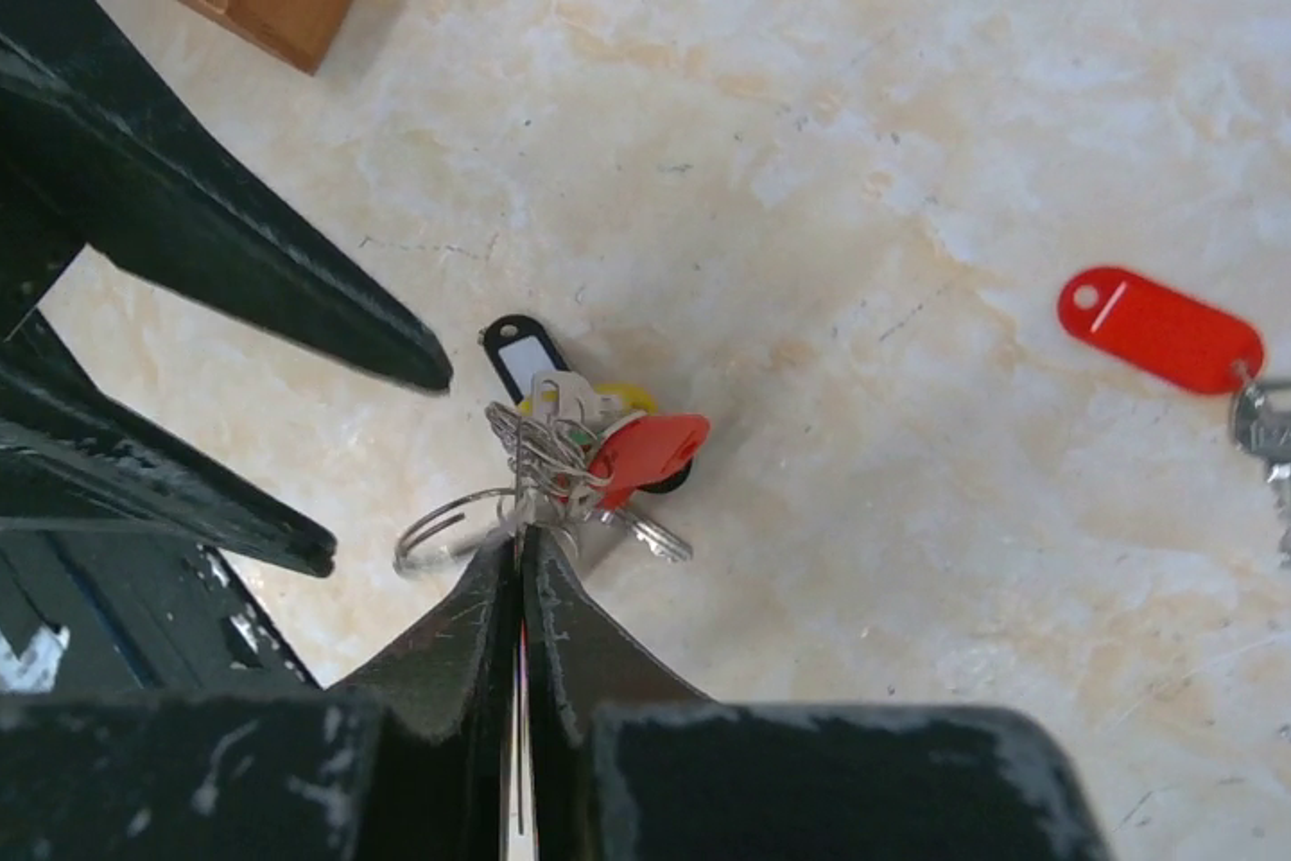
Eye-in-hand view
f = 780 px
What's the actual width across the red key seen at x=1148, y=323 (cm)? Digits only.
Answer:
2.1
